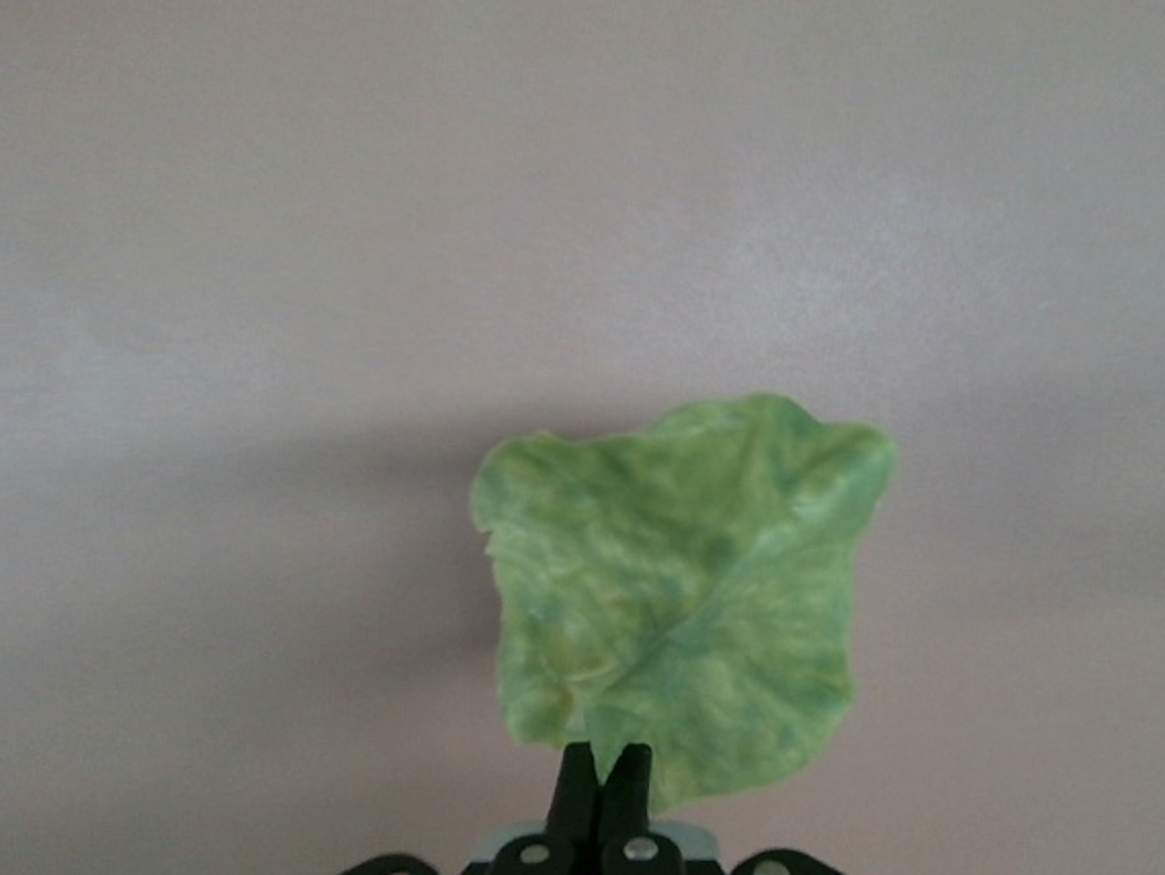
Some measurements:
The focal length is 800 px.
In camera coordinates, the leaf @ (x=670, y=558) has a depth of 16 centimetres.
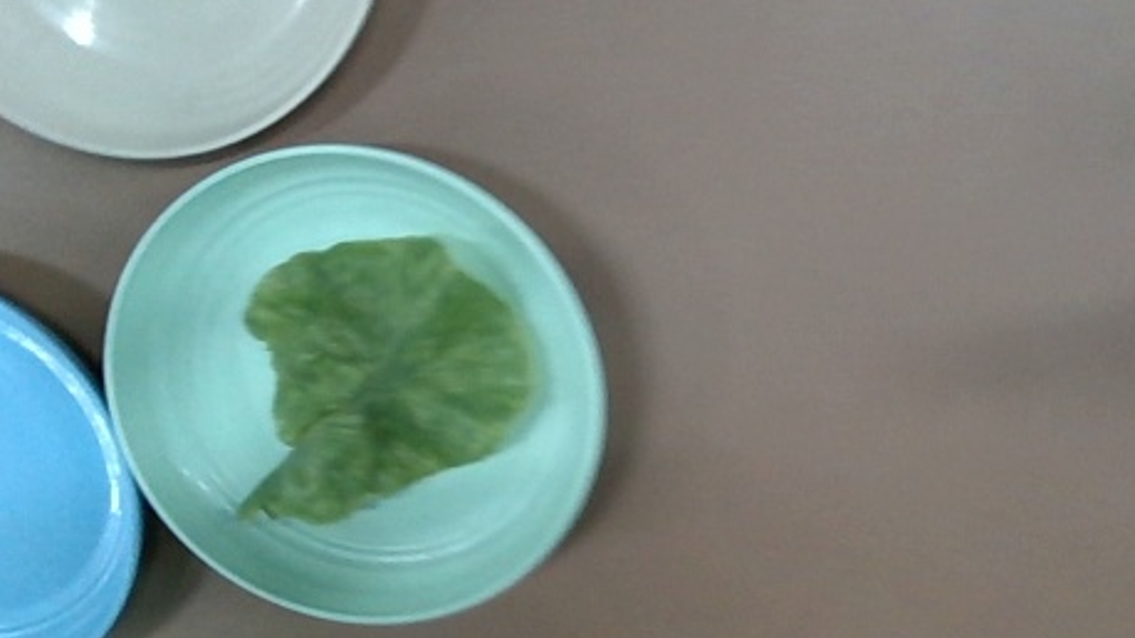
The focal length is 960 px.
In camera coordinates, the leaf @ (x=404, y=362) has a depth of 38 centimetres.
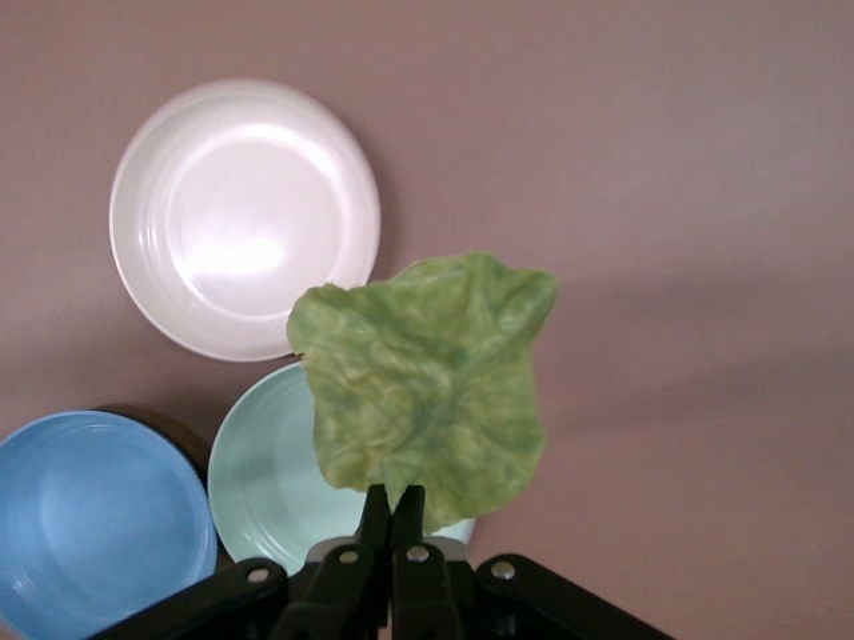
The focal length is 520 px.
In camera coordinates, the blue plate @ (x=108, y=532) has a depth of 41 centimetres.
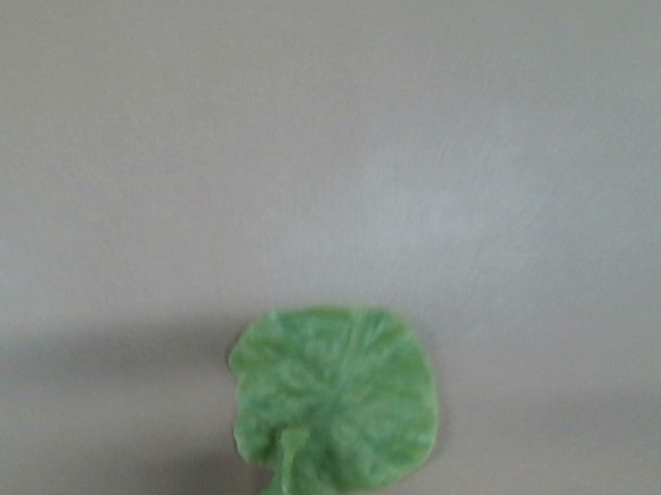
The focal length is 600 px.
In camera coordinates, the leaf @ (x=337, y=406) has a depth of 32 centimetres.
